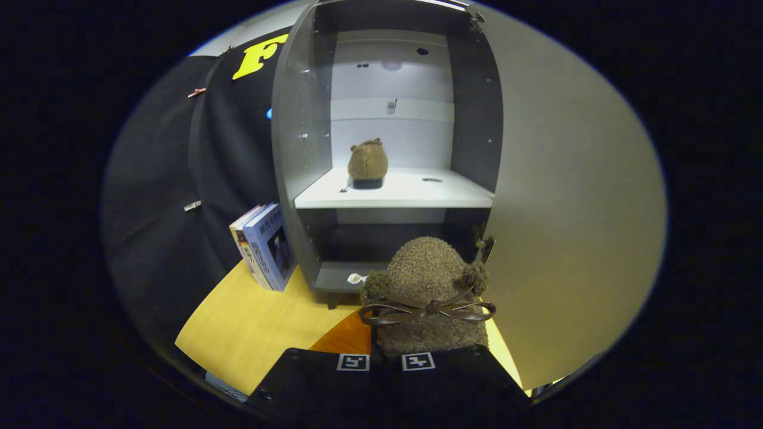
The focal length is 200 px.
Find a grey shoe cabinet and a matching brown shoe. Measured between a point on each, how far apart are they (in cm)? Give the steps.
Grey shoe cabinet: pixel (298, 149), depth: about 28.9 cm
Matching brown shoe: pixel (367, 164), depth: about 31.2 cm
Gap in the image plane: about 12.3 cm
Depth gap = 31.2 - 28.9 = 2.3 cm
Straight-line distance = sqrt(gap in the image plane^2 + depth gap^2) = sqrt(12.3^2 + 2.3^2) = 12.5 cm
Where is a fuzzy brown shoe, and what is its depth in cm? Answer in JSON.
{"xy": [425, 298], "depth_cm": 11.2}
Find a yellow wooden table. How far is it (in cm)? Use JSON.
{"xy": [250, 328], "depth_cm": 33.1}
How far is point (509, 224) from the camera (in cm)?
27.1
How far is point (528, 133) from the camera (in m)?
0.192
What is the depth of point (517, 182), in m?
0.242
